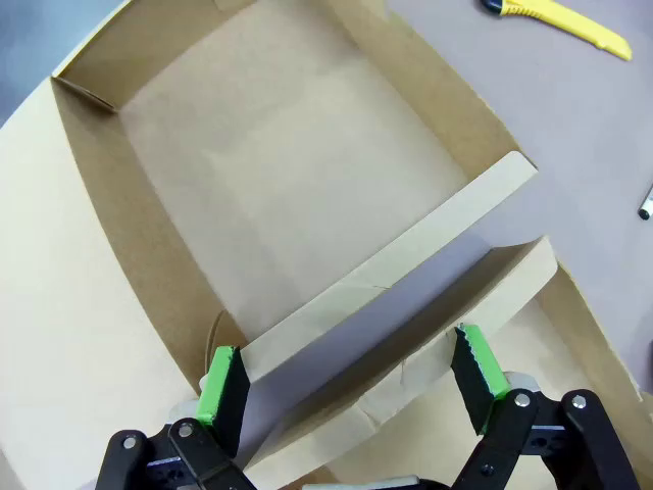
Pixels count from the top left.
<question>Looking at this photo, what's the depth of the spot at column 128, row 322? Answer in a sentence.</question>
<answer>The distance between the lens and the spot at column 128, row 322 is 165 mm.</answer>
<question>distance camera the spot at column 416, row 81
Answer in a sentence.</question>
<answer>The camera sees the spot at column 416, row 81 at a depth of 208 mm.</answer>
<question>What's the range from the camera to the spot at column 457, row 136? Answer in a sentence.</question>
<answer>The camera depth at the spot at column 457, row 136 is 209 mm.</answer>
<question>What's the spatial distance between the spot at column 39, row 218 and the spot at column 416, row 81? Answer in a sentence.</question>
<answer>From the spot at column 39, row 218 to the spot at column 416, row 81 it is 247 mm.</answer>
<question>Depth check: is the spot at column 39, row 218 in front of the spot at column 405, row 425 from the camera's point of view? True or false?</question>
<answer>true</answer>
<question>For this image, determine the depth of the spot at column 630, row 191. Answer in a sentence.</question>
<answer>The depth of the spot at column 630, row 191 is 218 mm.</answer>
